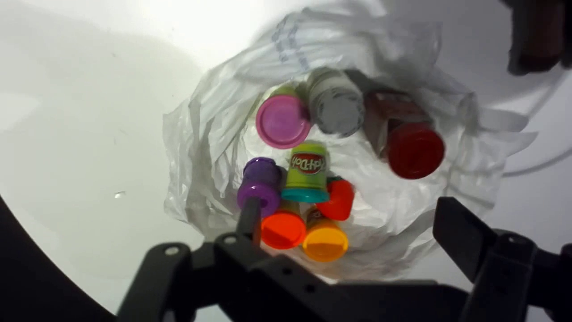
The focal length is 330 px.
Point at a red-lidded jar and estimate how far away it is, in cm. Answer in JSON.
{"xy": [415, 151], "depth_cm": 25.1}
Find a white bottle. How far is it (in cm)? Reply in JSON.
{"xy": [337, 107], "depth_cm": 25.7}
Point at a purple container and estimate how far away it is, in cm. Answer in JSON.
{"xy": [261, 179], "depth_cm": 33.6}
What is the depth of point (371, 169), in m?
0.360
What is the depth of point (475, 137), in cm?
30.5
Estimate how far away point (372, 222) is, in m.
0.412
